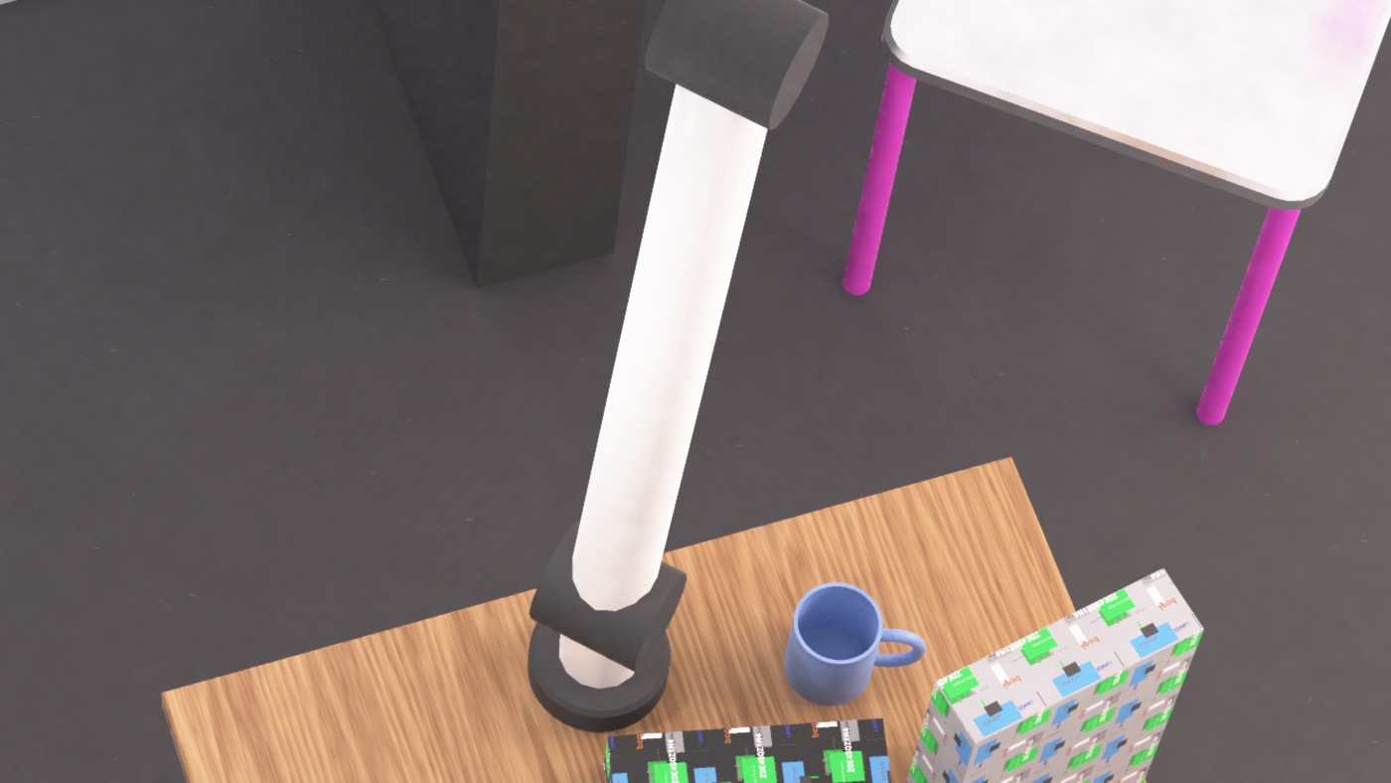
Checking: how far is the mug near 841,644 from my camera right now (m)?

3.84m

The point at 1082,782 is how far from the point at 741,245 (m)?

1.45m

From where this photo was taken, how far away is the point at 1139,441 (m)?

4.99m

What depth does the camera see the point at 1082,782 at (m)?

3.71m

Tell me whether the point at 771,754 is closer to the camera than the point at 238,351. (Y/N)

Y

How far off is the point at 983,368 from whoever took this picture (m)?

5.02m

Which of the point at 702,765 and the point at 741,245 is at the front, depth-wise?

the point at 702,765

